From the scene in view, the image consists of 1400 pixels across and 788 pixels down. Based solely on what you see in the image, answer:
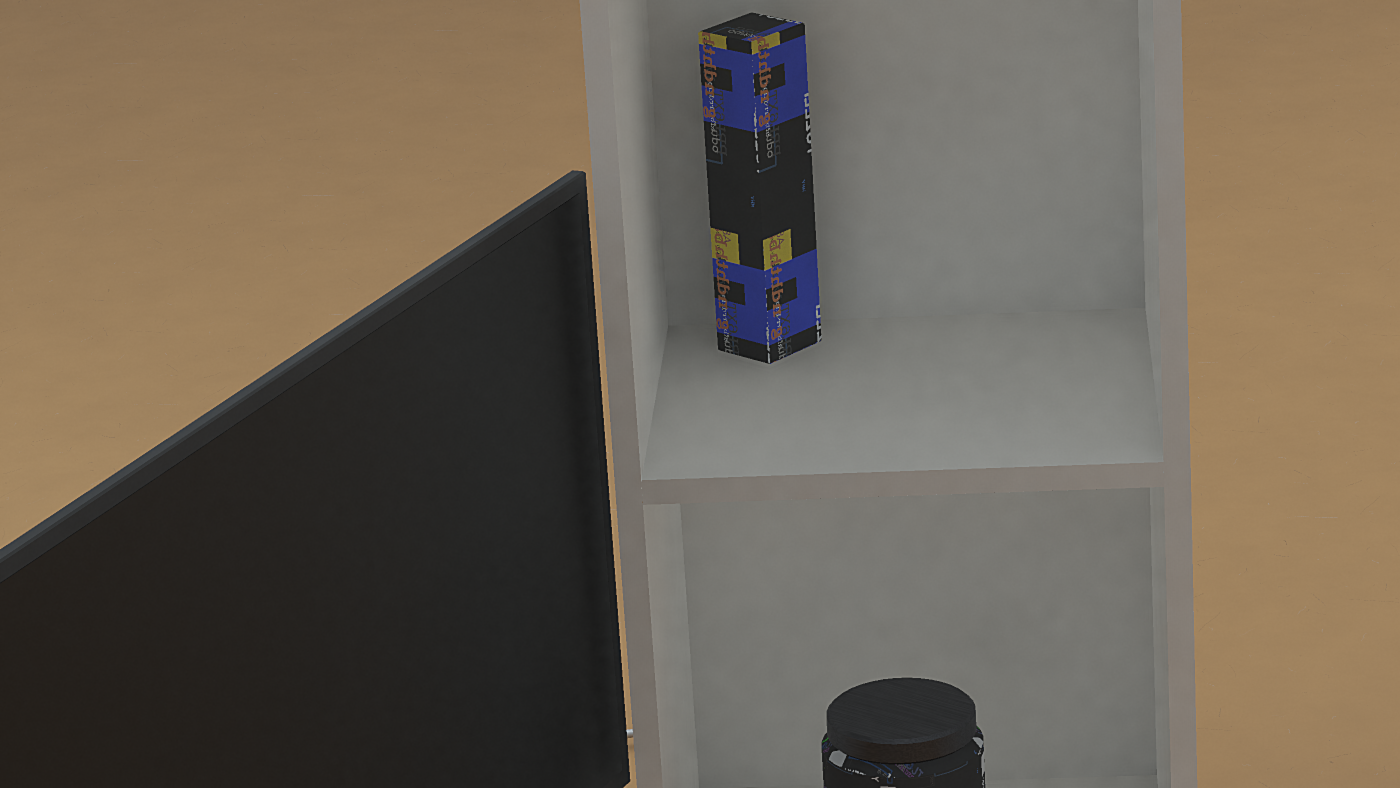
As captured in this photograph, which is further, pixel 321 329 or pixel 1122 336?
pixel 321 329

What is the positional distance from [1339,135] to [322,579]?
181.7cm

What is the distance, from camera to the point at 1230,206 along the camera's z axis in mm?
3502

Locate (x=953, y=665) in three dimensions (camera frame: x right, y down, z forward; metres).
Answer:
(0.147, 0.157, 2.515)

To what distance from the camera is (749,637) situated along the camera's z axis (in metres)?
2.52

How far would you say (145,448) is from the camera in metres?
3.15

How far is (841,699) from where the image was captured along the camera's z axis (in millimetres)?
2353

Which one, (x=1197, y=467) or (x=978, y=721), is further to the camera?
(x=1197, y=467)

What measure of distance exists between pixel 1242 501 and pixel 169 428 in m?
0.80

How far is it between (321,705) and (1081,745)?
2.126 ft

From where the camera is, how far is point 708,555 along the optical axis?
2.50 meters

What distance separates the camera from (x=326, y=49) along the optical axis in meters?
4.07

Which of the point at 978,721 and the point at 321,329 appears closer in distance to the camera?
the point at 978,721

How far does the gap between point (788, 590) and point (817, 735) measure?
94mm

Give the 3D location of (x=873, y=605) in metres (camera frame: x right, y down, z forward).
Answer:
(0.100, 0.122, 2.504)

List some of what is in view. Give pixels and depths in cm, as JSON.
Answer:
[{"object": "box", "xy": [760, 186], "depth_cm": 234.4}]

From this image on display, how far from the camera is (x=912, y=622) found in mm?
2507

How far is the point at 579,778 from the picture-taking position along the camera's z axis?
2271mm
